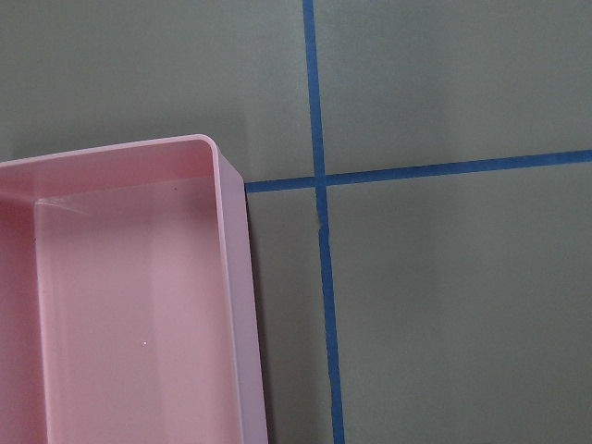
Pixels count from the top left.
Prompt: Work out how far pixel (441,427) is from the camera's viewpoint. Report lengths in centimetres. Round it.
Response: That's 37 centimetres.

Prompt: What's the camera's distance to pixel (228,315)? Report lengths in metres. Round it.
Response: It's 0.30 metres away.

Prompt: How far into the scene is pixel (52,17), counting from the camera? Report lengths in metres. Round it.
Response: It's roughly 0.45 metres from the lens.

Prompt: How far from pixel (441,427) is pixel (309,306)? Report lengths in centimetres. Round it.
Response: Somewhere around 16 centimetres.

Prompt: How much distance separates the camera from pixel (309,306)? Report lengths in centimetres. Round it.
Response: The depth is 40 centimetres.

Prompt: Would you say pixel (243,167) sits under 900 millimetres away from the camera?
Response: yes

